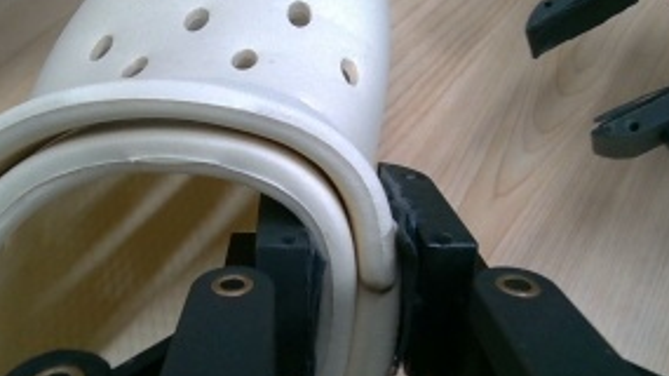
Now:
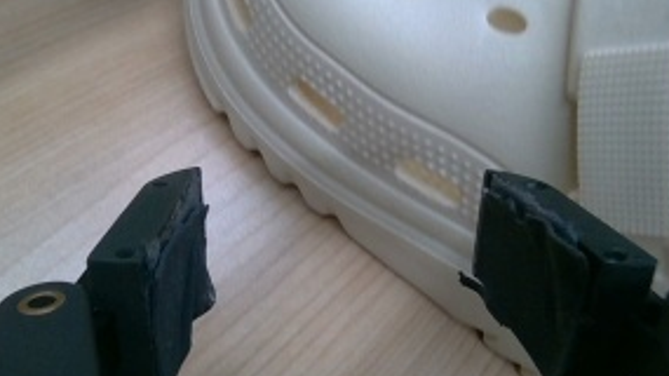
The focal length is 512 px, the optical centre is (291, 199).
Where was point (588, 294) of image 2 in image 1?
on the gripper
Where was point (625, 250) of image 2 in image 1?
on the gripper
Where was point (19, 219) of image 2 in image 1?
out of view
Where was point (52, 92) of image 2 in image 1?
out of view
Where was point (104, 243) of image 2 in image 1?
on the gripper
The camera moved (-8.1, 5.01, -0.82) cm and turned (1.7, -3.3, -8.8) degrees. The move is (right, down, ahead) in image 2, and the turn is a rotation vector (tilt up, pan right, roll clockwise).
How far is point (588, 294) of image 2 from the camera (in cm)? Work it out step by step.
Match in image 1: it moves with the camera, so can't triangulate
Estimated depth ≈ 7.2 cm
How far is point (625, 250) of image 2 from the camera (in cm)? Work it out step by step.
Match in image 1: it moves with the camera, so can't triangulate
Estimated depth ≈ 7.2 cm
